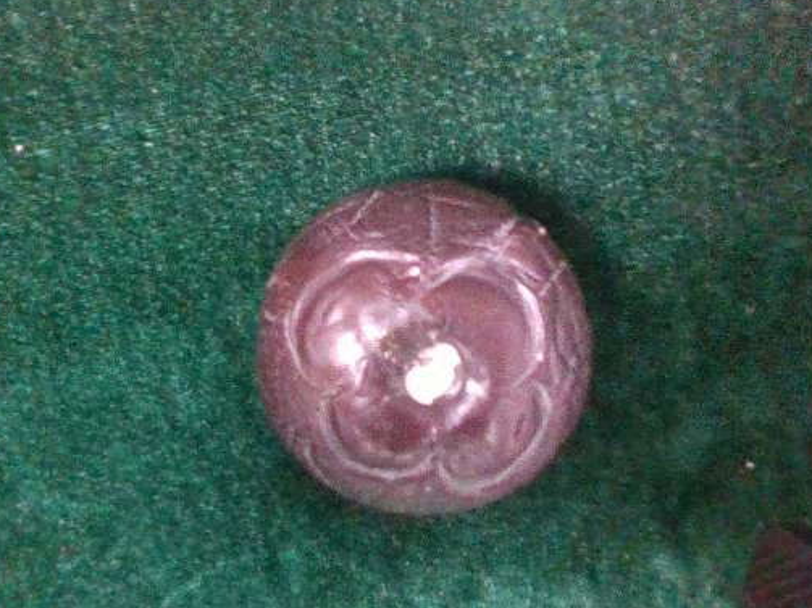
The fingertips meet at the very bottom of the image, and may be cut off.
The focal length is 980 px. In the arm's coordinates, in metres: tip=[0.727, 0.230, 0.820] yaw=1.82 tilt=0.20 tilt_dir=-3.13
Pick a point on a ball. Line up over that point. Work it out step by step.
Ball: at (425, 350)
Spot straight below the gripper: (332, 484)
Gap right in the picture: about 0.014 m
Gap up in the picture: about 0.024 m
Picture right, in the arm's axes = (cos(yaw), sin(yaw)) = (cos(1.82), sin(1.82)) = (-0.247, 0.969)
Picture up, in the arm's axes = (-sin(yaw), cos(yaw)) = (-0.969, -0.247)
Move = gap right * picture right + gap up * picture up = 0.014 * (-0.247, 0.969) + 0.024 * (-0.969, -0.247) = (-0.027, 0.008) m
Goal = tip + move = (0.727, 0.230) + (-0.027, 0.008) = (0.700, 0.238) m
Distance to move = sqrt((-0.027)^2 + 0.008^2) = 0.028 m
Lined up already (within 0.02 m)? 0.028 >= 0.02, so no
